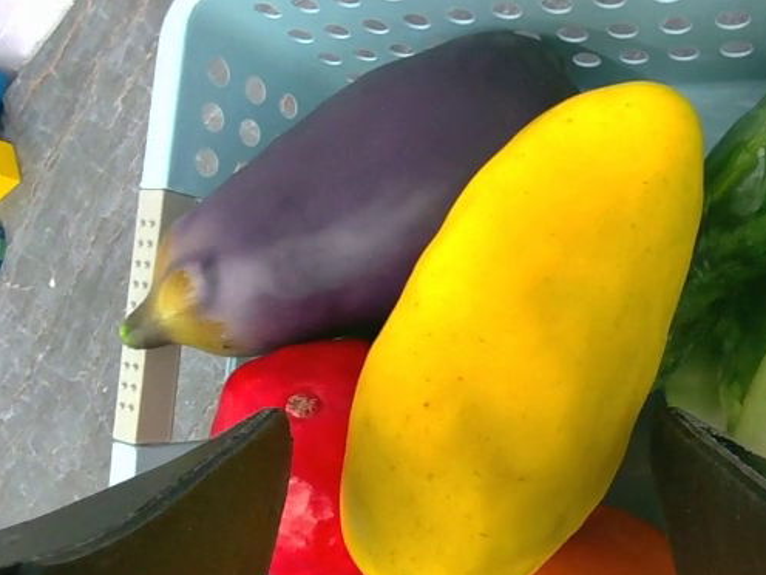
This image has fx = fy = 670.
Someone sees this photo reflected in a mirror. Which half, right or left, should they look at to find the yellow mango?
left
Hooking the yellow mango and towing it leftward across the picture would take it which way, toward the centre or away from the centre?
toward the centre
